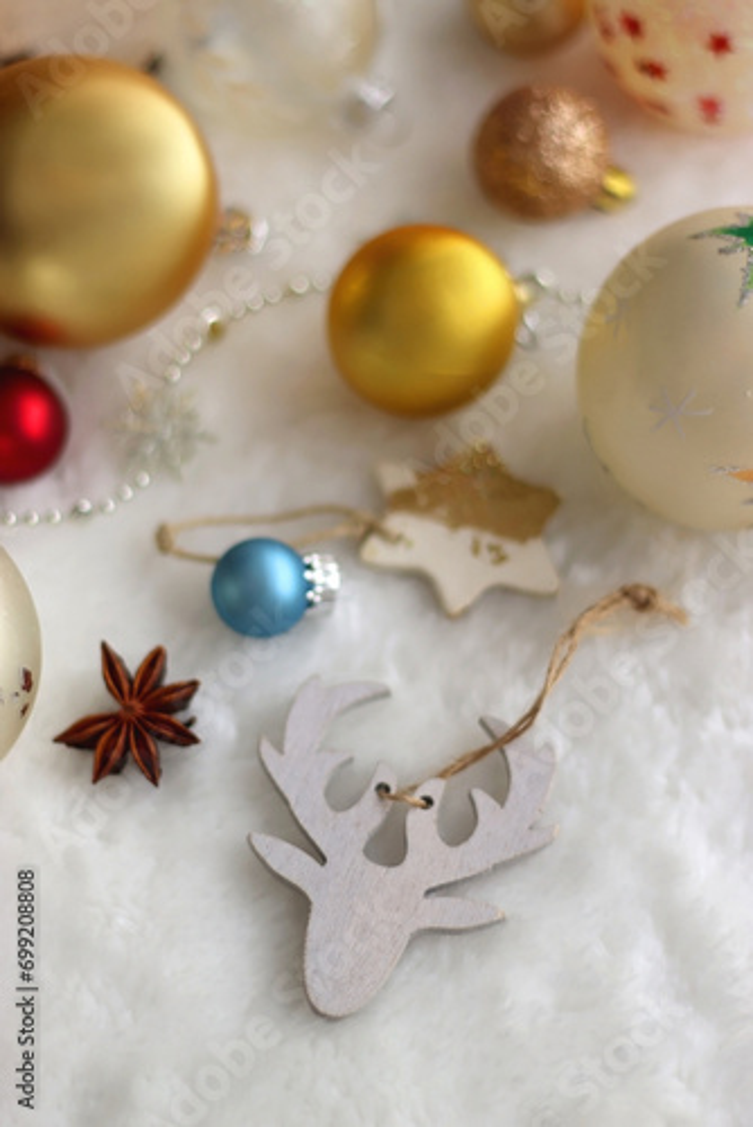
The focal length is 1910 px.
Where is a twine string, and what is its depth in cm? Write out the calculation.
Position in the image: (553, 675)
Opposite edges: (406, 803), (652, 587)
Size in pixels = √((652 - 406)² + (803 - 587)²) = 327 px
Physical size ≈ 6.4 cm
Depth = focal length · physical size / size in pixels = 1910 · 6.4 / 327 = 37.4 cm
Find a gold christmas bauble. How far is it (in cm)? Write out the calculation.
Position in the image: (422, 321)
Opposite edges: (350, 384), (494, 255)
Size in pixels = √((494 - 350)² + (384 - 255)²) = 193 px
Physical size ≈ 3.9 cm
Depth = focal length · physical size / size in pixels = 1910 · 3.9 / 193 = 38.6 cm
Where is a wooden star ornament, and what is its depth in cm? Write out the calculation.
Position in the image: (465, 528)
Opposite edges: (386, 512), (546, 548)
Size in pixels = √((546 - 386)² + (548 - 512)²) = 164 px
Physical size ≈ 3.4 cm
Depth = focal length · physical size / size in pixels = 1910 · 3.4 / 164 = 39.6 cm
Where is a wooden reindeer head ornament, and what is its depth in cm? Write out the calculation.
Position in the image: (429, 866)
Opposite edges: (307, 992), (636, 587)
Size in pixels = √((636 - 307)² + (992 - 587)²) = 522 px
Physical size ≈ 9.7 cm
Depth = focal length · physical size / size in pixels = 1910 · 9.7 / 522 = 35.5 cm
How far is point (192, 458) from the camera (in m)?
0.404
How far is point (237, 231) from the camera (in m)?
0.422
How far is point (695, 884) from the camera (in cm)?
35.8
